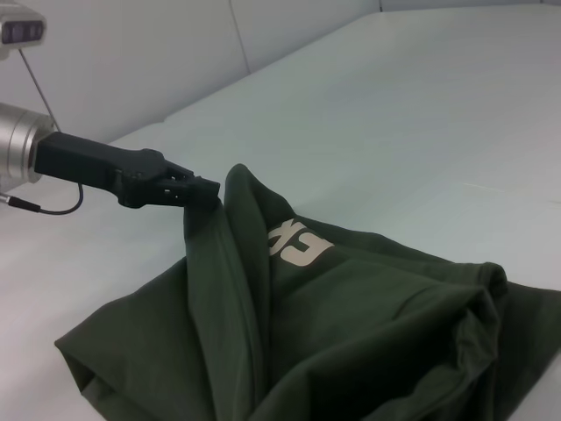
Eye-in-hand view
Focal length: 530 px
At what distance from the camera does point [90, 39] appear in inches? 33.7
Measure point [485, 315] to point [432, 133], straight line. In inches, please. 14.4
Where along the depth axis is point [534, 307], counting from the camera in inches? 13.3
depth check: point [432, 133] beyond point [150, 109]? Yes or no? No.
What's the z-distance of point [533, 213] from the camera in inches? 17.3
Distance from camera: which is greater, point [454, 246] or point [485, 315]? point [454, 246]
Tell me how far it is between point [534, 307] and point [533, 213]. In inches, please. 4.9
